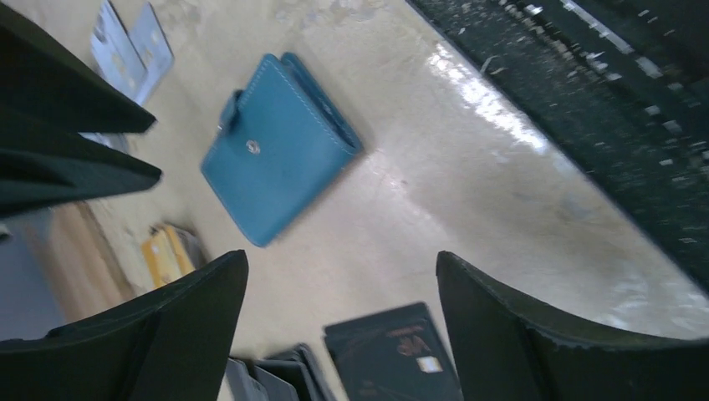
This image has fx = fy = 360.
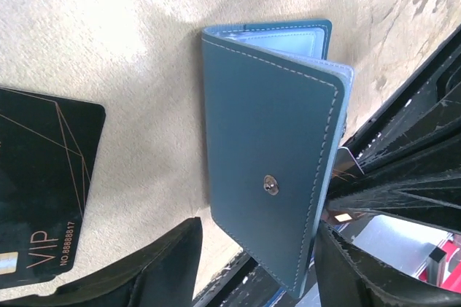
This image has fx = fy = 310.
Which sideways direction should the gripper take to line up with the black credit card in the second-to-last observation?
Right
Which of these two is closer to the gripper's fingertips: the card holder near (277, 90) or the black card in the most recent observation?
The card holder
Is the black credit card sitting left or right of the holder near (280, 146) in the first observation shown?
Right
